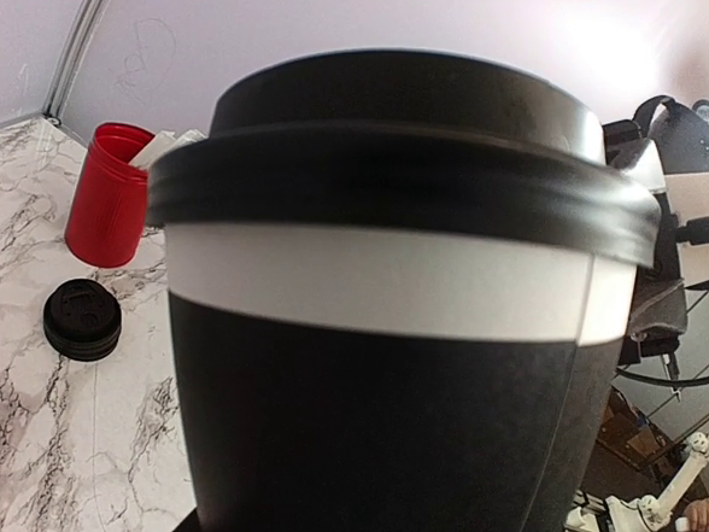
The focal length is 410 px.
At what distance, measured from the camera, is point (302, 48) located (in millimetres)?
575

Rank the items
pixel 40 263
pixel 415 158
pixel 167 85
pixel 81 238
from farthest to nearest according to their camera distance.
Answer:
pixel 167 85
pixel 81 238
pixel 40 263
pixel 415 158

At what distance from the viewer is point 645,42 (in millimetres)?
482

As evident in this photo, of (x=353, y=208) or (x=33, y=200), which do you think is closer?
(x=353, y=208)

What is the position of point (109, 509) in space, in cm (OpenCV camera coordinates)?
(-21.2, 20.7, 26.3)

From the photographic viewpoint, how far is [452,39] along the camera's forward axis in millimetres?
541

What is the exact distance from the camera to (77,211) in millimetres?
414

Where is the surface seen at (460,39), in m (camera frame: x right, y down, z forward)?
(0.158, -0.345, 0.540)

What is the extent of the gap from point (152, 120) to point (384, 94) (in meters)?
0.746

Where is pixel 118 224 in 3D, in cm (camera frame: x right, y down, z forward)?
(-27.9, -5.0, 42.7)

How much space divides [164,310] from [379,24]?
0.508 meters

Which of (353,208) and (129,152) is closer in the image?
(353,208)

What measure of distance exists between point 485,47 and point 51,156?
705 mm

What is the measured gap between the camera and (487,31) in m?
0.528

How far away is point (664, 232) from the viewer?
4.85 inches

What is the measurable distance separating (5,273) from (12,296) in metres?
0.035

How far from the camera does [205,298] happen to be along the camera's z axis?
0.049 m

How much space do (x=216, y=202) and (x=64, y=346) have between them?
0.407 metres

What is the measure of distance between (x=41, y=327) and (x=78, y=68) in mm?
549

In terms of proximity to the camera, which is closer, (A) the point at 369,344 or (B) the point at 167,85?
(A) the point at 369,344

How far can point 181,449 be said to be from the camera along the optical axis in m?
0.354

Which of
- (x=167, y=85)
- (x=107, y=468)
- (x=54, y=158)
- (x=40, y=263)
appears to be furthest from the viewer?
(x=167, y=85)

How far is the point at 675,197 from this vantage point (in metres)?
0.175
